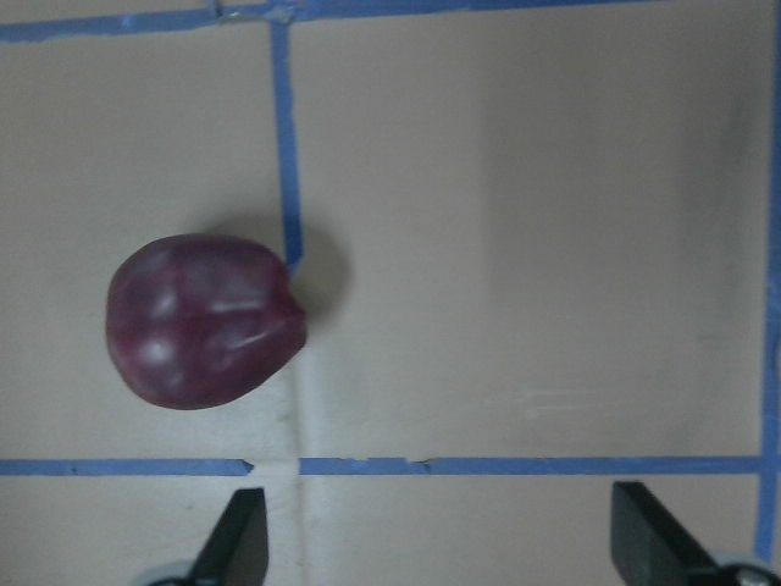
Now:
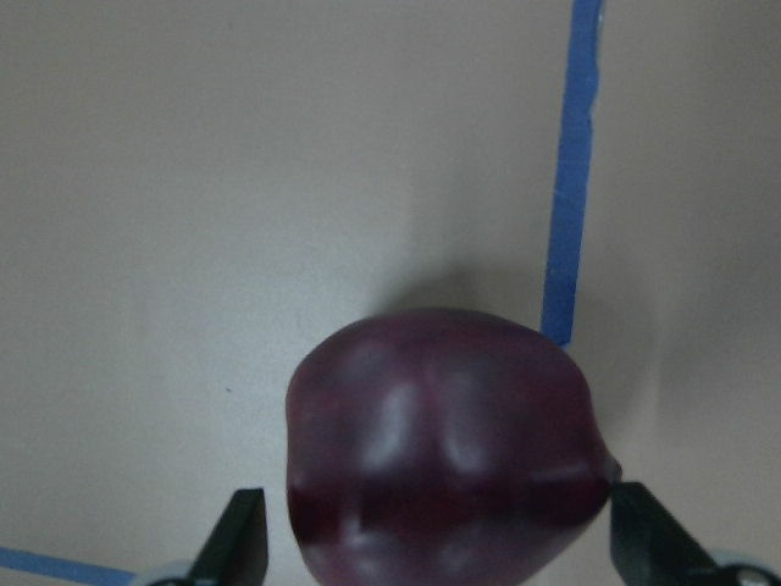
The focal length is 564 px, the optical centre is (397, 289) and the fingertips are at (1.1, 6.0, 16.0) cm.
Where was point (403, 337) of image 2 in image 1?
[169, 247]
